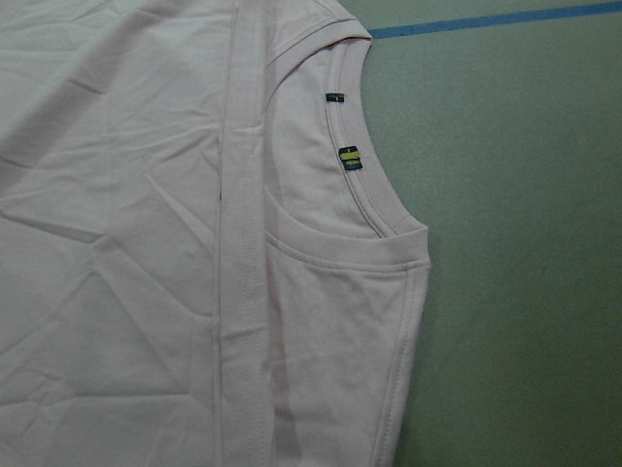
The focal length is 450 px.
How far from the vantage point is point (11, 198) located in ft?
0.905

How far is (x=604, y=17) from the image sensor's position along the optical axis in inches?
12.56

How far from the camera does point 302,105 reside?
0.295 m

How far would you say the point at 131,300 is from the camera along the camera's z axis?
0.245 meters

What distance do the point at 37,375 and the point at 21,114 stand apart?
178 mm

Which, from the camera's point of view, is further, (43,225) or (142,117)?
(142,117)

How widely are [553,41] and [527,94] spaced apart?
5.5cm

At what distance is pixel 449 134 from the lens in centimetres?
28.2

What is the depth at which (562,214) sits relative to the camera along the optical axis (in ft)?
0.837

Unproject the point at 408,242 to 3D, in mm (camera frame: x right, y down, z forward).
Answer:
(53, 6, 249)

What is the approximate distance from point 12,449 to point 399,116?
0.280 meters

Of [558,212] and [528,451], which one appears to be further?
[558,212]

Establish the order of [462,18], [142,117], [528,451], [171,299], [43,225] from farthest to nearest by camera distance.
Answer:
[462,18], [142,117], [43,225], [171,299], [528,451]

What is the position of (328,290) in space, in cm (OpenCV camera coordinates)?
(0.9, 3.2, 24.2)

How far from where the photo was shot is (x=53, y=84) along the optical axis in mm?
313

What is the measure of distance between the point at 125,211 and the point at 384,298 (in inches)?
6.28

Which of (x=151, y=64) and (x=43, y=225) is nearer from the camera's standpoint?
(x=43, y=225)

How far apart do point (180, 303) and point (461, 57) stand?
24.4cm

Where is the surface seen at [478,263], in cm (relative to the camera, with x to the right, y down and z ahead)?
(9.1, 1.7, 24.5)

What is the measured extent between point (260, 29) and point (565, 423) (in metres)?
0.308

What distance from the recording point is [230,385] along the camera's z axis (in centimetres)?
22.0

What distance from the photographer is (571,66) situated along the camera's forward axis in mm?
301

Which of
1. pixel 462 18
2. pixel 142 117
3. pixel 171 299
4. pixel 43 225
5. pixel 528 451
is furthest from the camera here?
pixel 462 18
